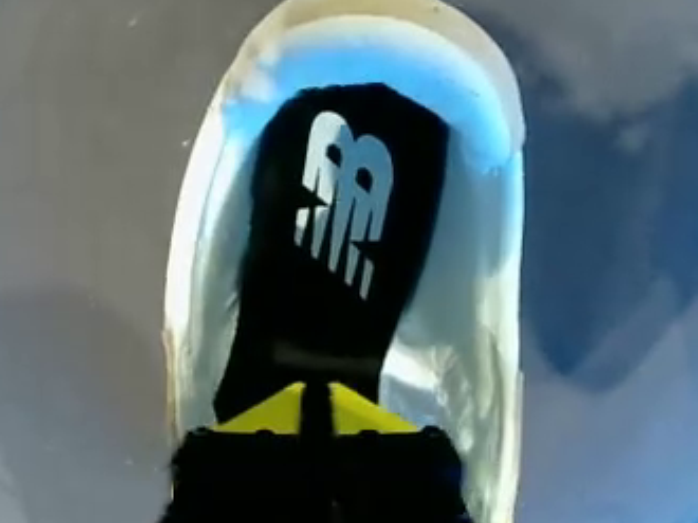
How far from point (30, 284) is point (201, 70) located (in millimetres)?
144

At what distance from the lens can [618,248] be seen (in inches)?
7.60

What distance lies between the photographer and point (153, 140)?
6.75 inches

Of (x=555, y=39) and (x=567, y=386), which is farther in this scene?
(x=567, y=386)

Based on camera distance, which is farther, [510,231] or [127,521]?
[127,521]

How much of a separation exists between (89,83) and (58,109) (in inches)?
0.83

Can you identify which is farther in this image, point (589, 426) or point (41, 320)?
point (589, 426)

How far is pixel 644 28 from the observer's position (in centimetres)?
16.0

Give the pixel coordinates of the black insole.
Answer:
(333, 221)

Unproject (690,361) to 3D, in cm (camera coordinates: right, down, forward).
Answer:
(21.9, 6.9, 21.8)

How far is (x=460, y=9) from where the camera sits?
0.159m

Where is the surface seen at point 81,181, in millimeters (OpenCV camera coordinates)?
(-122, -35, 175)

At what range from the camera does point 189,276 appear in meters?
0.103

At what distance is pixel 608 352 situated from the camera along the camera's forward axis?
0.692 ft

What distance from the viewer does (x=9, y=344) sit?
201mm

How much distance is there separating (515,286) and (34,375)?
253 mm

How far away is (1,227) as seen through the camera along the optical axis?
180mm

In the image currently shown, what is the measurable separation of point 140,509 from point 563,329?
0.278m
